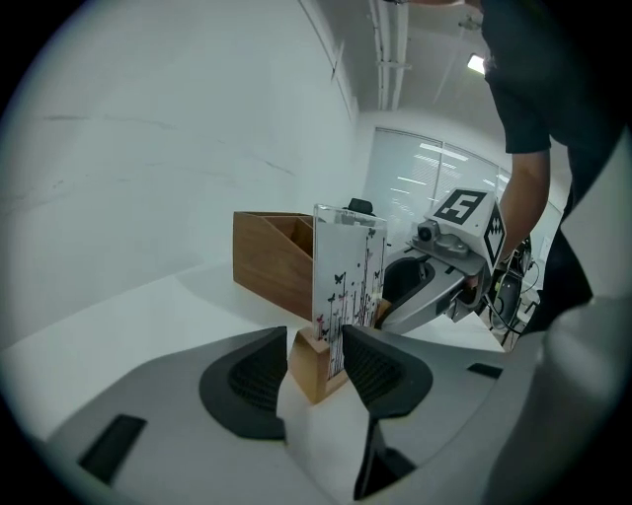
distance from camera to pixel (257, 158): 0.537 m.
sensor-to-pixel (319, 199) distance: 1.283 m.
estimated depth of pixel (323, 273): 0.093 m.
farther one between pixel (417, 192) and pixel (242, 128): Pixel (417, 192).
closest between pixel (357, 209) and pixel (260, 320): Pixel (260, 320).
pixel (357, 209) / pixel (257, 158) distance: 1.723 m.
3D dist pixel (323, 273) to pixel (319, 199): 1.290 m.
